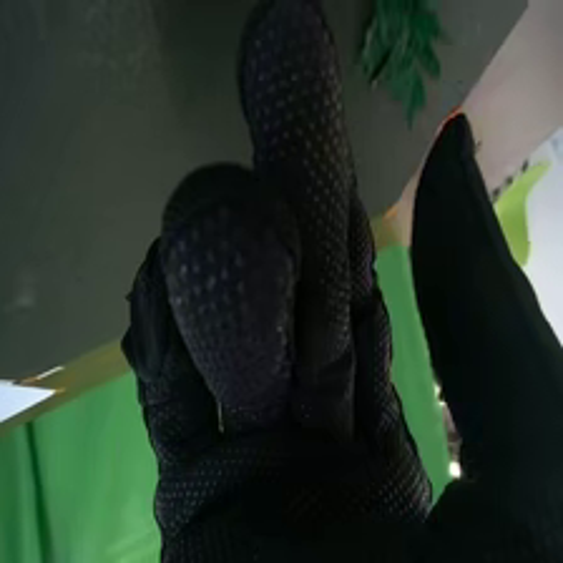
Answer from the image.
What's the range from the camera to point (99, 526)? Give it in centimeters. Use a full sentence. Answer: From where the picture was taken, point (99, 526) is about 111 centimeters away.
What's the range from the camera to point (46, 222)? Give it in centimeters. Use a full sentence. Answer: From where the picture was taken, point (46, 222) is about 16 centimeters away.
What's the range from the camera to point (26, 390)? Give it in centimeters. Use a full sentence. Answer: From where the picture was taken, point (26, 390) is about 31 centimeters away.
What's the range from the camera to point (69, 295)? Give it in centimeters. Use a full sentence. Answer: From where the picture was taken, point (69, 295) is about 22 centimeters away.
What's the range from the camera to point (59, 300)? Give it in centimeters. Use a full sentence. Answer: From where the picture was taken, point (59, 300) is about 22 centimeters away.
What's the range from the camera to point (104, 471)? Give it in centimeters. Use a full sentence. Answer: From where the picture was taken, point (104, 471) is about 114 centimeters away.
